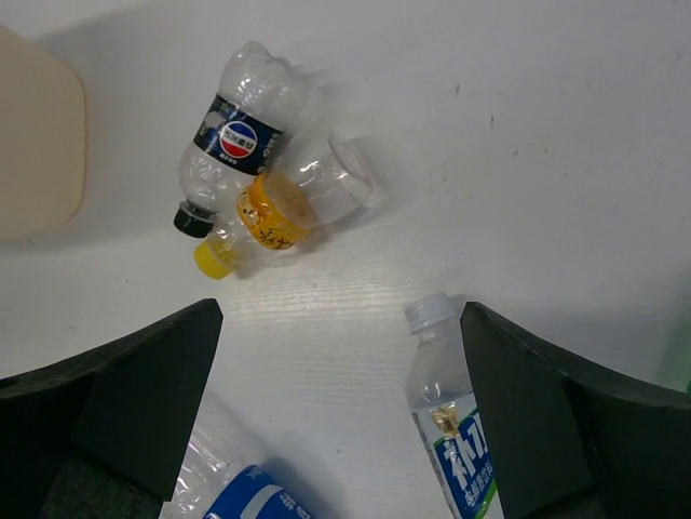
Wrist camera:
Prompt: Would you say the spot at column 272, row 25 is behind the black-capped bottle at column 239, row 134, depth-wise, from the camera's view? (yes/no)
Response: yes

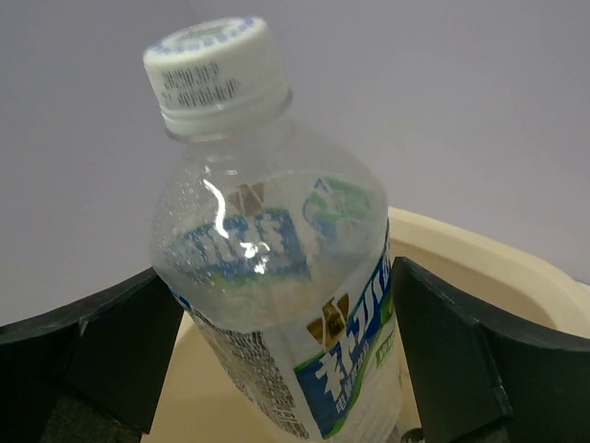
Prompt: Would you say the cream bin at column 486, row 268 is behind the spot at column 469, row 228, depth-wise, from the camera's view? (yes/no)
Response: no

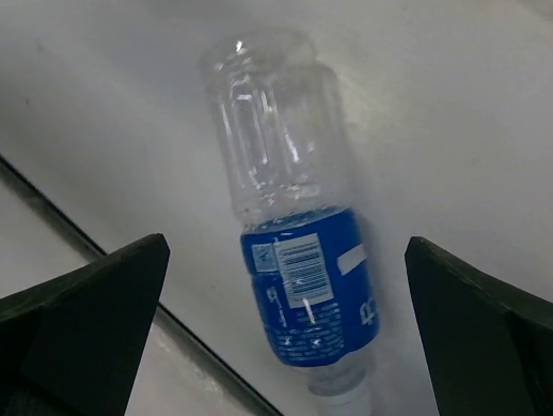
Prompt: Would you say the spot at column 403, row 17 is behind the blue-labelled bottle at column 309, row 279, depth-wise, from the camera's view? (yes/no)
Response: yes

